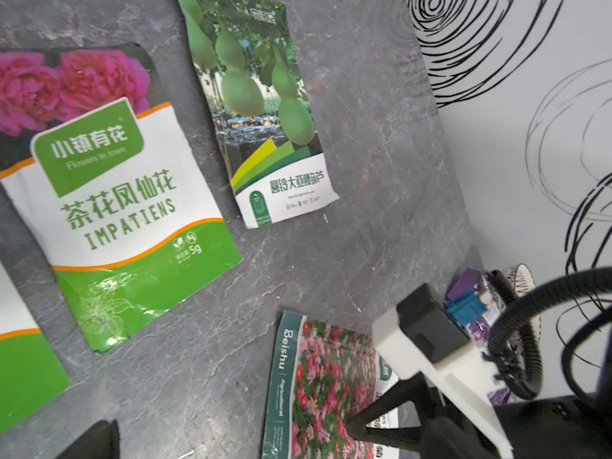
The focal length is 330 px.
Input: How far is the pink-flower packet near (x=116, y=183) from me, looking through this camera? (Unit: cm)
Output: 18.5
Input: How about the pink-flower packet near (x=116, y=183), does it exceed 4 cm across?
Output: Yes.
